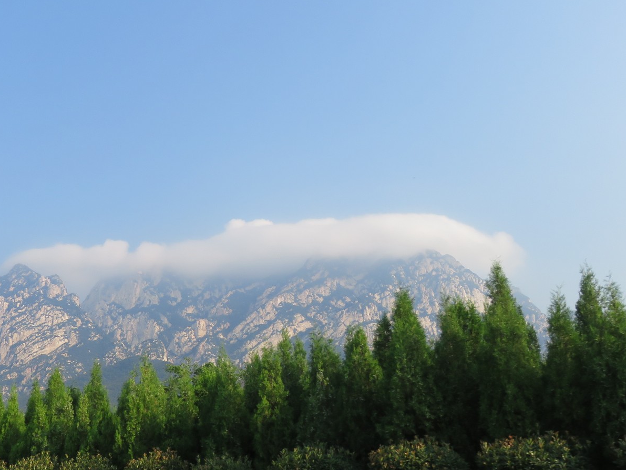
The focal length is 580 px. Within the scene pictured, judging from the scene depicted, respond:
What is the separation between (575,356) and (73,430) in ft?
47.0

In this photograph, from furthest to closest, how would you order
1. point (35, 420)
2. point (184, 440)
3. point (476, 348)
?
point (35, 420)
point (184, 440)
point (476, 348)

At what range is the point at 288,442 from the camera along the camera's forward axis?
529 inches

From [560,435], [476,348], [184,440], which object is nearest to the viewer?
[560,435]

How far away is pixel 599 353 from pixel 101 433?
44.3 ft

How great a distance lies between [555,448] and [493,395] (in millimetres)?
2332

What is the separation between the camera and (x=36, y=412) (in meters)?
19.3

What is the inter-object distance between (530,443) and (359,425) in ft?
14.3

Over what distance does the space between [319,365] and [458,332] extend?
3.42 metres

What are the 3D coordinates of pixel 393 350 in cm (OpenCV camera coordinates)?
(179, 262, 1309)

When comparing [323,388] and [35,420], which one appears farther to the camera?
[35,420]

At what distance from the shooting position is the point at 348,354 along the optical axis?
13.9 m

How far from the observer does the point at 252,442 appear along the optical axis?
46.4 ft

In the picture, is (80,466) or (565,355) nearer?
(565,355)

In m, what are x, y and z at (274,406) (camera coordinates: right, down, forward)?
(-0.95, 4.13, 13.83)

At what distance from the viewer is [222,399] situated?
47.5ft

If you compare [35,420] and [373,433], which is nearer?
[373,433]

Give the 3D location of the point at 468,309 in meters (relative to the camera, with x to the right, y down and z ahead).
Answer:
(3.64, 1.78, 13.82)

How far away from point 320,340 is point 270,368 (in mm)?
1617

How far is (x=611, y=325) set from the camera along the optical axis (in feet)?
36.0

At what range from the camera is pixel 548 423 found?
11358 mm

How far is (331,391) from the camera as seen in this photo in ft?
45.3

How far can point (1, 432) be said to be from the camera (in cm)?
1928
